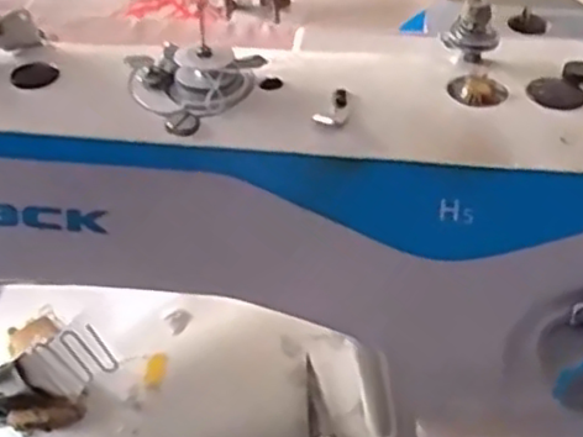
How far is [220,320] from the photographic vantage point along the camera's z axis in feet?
1.847

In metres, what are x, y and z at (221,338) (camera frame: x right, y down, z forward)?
(-0.045, 0.082, 0.551)

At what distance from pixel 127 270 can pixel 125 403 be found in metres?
0.153

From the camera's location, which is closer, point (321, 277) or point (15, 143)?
point (15, 143)

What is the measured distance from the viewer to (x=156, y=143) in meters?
0.333

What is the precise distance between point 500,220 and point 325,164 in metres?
0.077

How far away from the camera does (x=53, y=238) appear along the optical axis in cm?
37.0

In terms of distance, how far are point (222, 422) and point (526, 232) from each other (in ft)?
0.815

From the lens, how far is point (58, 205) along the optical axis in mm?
354

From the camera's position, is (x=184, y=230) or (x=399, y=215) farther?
(x=184, y=230)

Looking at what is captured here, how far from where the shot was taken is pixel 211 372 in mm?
528

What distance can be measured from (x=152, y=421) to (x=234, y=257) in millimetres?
150

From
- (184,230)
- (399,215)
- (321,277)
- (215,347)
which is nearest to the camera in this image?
(399,215)

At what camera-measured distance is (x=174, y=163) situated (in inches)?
13.19

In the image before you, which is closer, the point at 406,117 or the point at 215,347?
the point at 406,117

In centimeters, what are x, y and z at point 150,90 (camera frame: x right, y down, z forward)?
(-5.9, -5.5, 35.4)

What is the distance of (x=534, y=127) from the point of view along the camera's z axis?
32.9 cm

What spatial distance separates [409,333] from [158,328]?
18.5 cm

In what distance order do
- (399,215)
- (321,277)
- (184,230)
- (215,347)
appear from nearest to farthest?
(399,215) < (184,230) < (321,277) < (215,347)

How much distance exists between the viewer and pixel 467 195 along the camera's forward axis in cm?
32.1

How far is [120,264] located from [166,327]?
177 millimetres

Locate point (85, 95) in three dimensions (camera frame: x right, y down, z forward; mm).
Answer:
(-86, -53, 354)

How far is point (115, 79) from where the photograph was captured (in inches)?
14.15
